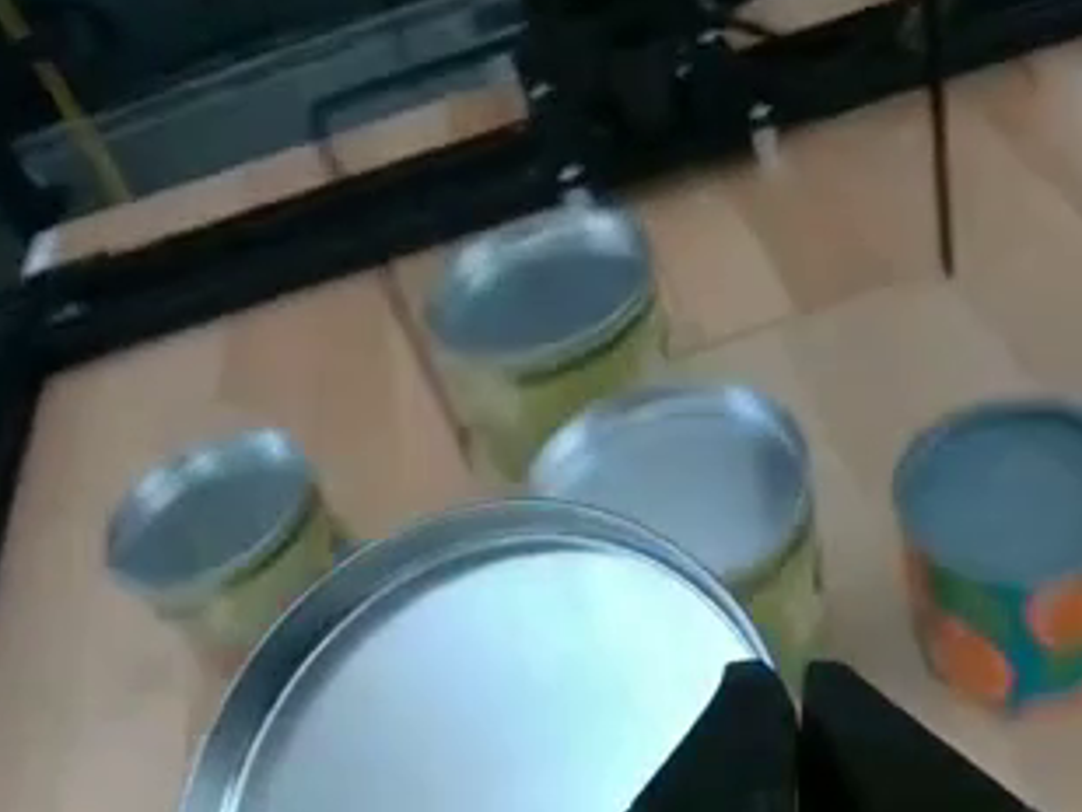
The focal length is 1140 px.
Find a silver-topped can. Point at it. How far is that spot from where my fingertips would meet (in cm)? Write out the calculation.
Where the fingertips would meet: pixel (785, 706), depth ≈ 11.0 cm
Silver-topped can: pixel (681, 456), depth ≈ 26.4 cm
Forward = object depth - fingertip depth = 26.4 - 11.0 = 15.4 cm
Right of the fingertips ≈ -1.0 cm
Down from the fingertips ≈ -3.1 cm
Distance = sqrt(forward^2 + right^2 + down^2) = sqrt(15.4^2 + (-1.0)^2 + (-3.1)^2) = 15.7 cm
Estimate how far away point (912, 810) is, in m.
0.074
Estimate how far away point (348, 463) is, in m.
0.521
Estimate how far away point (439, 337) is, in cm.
31.3
